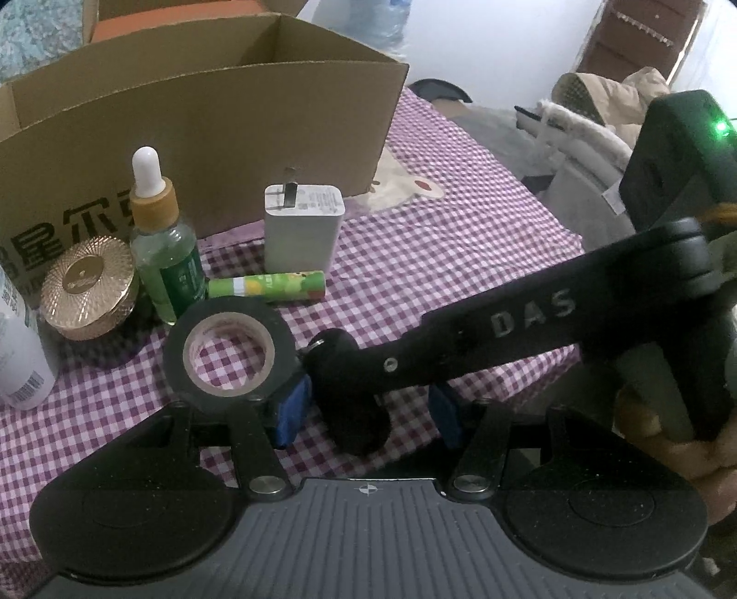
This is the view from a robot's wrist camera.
point (488, 360) vs point (256, 303) nearer camera: point (488, 360)
point (335, 22) vs point (425, 411) nearer camera: point (425, 411)
point (302, 85) vs point (89, 246) nearer camera: point (89, 246)
d(point (425, 411), point (335, 22)) (cm): 164.1
point (305, 220) distance from lens (cm): 17.5
straight-line distance point (302, 85) to point (89, 246) (cm): 14.2
